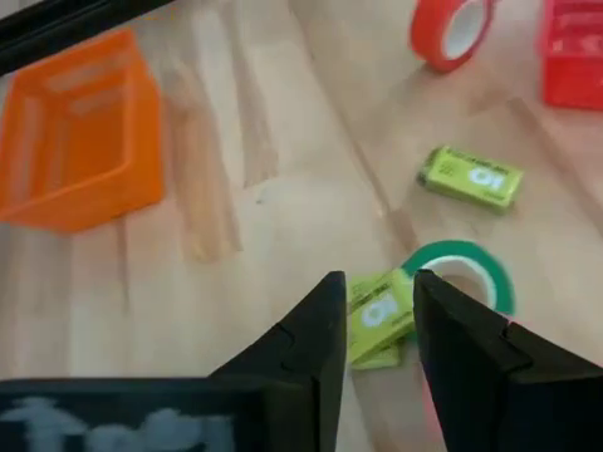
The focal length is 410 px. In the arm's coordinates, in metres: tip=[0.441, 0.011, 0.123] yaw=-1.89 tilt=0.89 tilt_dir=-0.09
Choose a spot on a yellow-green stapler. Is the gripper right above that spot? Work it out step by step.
Yellow-green stapler: pixel (374, 319)
Going straight down, the gripper lands at: (436, 375)
Gap right in the picture ≈ -0.024 m
Gap up in the picture ≈ 0.023 m
Picture right, in the arm's axes = (cos(yaw), sin(yaw)) = (cos(-1.89), sin(-1.89)) = (-0.314, -0.949)
Picture up, in the arm's axes = (-sin(yaw), cos(yaw)) = (0.949, -0.314)
Move = gap right * picture right + gap up * picture up = -0.024 * (-0.314, -0.949) + 0.023 * (0.949, -0.314) = (0.029, 0.016) m
Goal = tip + move = (0.441, 0.011) + (0.029, 0.016) = (0.470, 0.027) m
Length of the move = sqrt(0.029^2 + 0.016^2) = 0.033 m
Lined up (within 0.02 m)? 0.033 >= 0.02, so no
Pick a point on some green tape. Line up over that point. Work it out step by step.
Green tape: pixel (460, 271)
Going straight down, the gripper lands at: (436, 375)
Gap right in the picture ≈ 0.020 m
Gap up in the picture ≈ 0.058 m
Picture right, in the arm's axes = (cos(yaw), sin(yaw)) = (cos(-1.89), sin(-1.89)) = (-0.314, -0.949)
Picture up, in the arm's axes = (-sin(yaw), cos(yaw)) = (0.949, -0.314)
Move = gap right * picture right + gap up * picture up = 0.020 * (-0.314, -0.949) + 0.058 * (0.949, -0.314) = (0.049, -0.037) m
Goal = tip + move = (0.441, 0.011) + (0.049, -0.037) = (0.490, -0.026) m
Length of the move = sqrt(0.049^2 + (-0.037)^2) = 0.061 m
Lined up before moving (within 0.02 m)? 0.061 >= 0.02, so no
